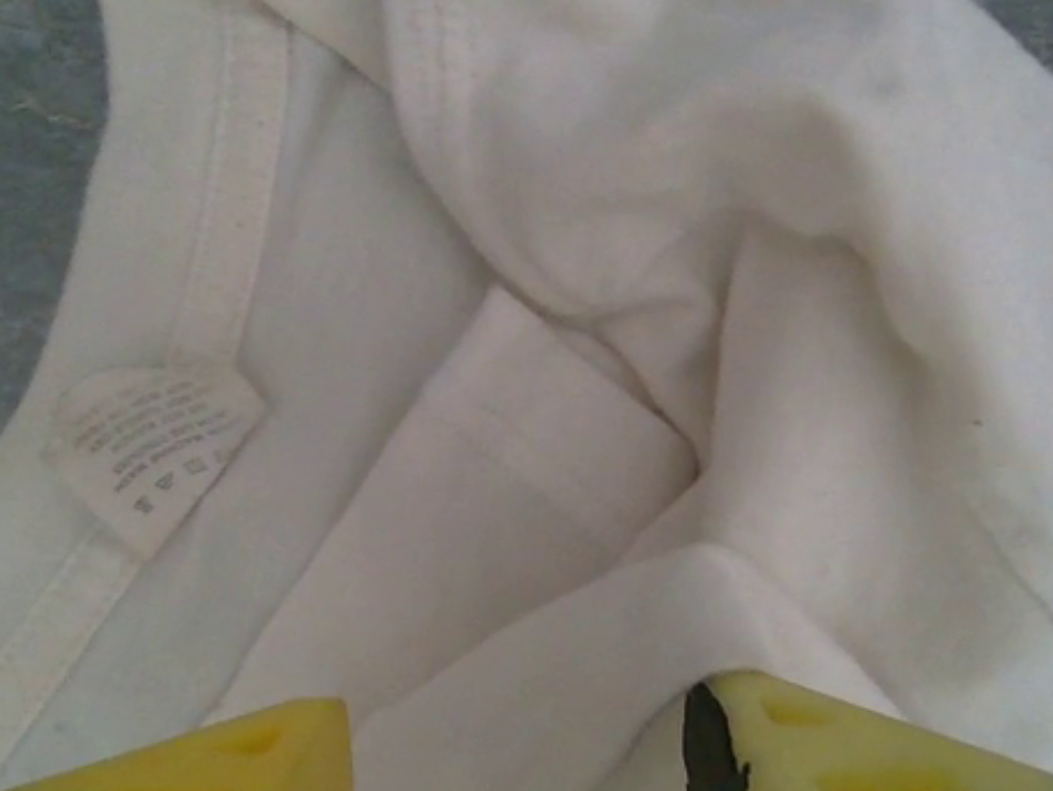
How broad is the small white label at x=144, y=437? approximately 3.0 cm
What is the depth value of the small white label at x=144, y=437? approximately 14.4 cm
